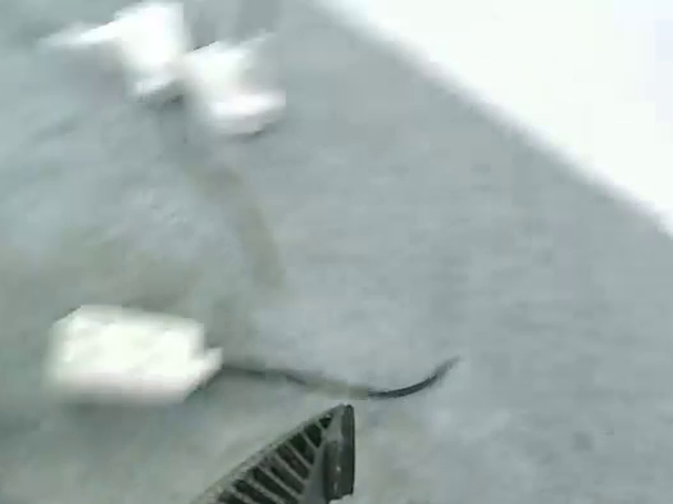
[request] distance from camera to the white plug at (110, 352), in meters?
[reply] 0.219 metres
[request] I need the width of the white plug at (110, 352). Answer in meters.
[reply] 0.039 metres
